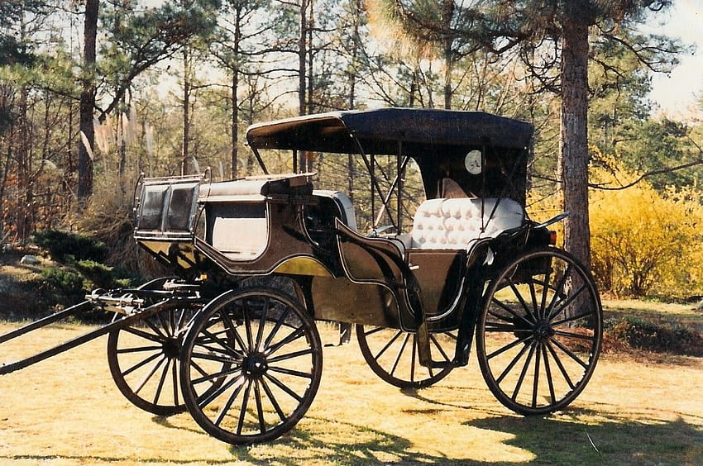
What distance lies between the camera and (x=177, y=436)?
468cm

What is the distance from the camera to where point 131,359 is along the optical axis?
7559 millimetres

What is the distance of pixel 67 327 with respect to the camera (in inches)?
363

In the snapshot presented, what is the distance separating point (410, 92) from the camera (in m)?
16.8

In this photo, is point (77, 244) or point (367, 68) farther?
point (367, 68)

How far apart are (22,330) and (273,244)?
54.6 inches

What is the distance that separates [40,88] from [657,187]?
1520 cm

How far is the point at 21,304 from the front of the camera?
10.2 metres

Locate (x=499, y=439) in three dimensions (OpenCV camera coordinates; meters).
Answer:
(0.88, 1.22, 4.80)

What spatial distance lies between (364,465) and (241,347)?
3.02ft

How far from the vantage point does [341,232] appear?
15.1 feet

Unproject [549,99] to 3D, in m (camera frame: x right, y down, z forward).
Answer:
(3.45, -2.33, 14.07)

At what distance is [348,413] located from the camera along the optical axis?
539cm

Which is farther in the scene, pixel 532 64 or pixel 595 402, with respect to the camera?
pixel 532 64

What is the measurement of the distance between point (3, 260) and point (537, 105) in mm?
11486

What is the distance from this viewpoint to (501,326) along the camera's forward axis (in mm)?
5277

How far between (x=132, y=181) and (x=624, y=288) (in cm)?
824

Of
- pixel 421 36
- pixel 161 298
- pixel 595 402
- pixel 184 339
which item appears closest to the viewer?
pixel 184 339

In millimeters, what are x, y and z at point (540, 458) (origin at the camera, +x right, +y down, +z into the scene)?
(1029, 1227, 4398)

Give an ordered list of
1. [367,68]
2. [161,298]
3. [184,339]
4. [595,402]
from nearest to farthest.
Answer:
1. [184,339]
2. [161,298]
3. [595,402]
4. [367,68]

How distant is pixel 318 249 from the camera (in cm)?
465

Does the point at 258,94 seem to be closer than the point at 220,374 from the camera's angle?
No

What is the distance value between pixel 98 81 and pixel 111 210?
3.90 metres
